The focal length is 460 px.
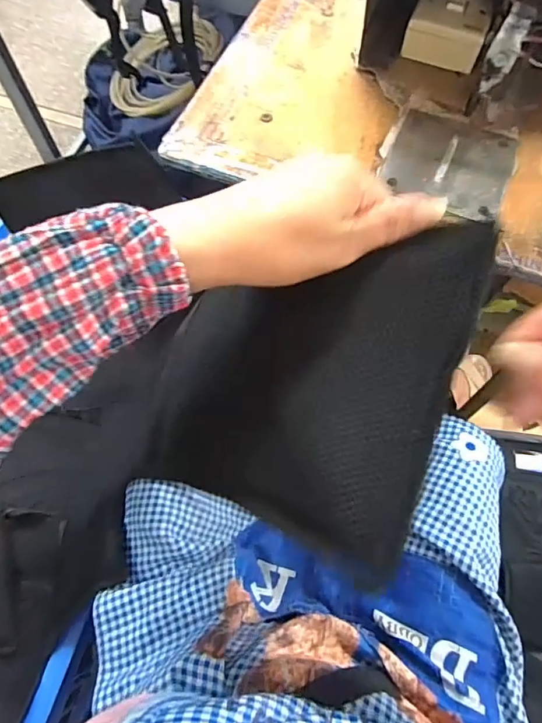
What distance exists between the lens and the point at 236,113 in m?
0.525

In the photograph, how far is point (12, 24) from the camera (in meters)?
1.790

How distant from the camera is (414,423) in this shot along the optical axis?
0.725 feet

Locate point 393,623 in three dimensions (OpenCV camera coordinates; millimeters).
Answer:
(125, 267, 468)

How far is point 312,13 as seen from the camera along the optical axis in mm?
597

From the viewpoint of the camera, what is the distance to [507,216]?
461mm

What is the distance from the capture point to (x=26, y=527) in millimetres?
684

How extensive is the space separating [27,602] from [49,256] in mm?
660

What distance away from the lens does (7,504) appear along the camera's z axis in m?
0.707

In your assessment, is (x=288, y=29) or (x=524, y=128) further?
(x=288, y=29)

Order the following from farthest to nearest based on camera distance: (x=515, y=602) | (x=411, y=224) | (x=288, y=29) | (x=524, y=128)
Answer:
(x=515, y=602), (x=288, y=29), (x=524, y=128), (x=411, y=224)

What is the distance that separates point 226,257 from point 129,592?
0.418 meters

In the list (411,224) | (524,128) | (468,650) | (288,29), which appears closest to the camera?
(411,224)

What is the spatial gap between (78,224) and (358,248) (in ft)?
0.451

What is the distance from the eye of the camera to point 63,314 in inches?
7.89

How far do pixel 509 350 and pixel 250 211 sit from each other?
0.141m

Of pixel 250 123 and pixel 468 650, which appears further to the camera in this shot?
pixel 250 123

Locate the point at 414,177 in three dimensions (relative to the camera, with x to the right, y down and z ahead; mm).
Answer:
(152, -195, 487)

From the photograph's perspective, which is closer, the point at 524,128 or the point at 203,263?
the point at 203,263

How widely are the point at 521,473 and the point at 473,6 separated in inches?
37.25

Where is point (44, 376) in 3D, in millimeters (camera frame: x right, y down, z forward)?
(-103, 7, 208)

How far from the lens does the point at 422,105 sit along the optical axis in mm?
527

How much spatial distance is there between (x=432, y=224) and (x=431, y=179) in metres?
0.271
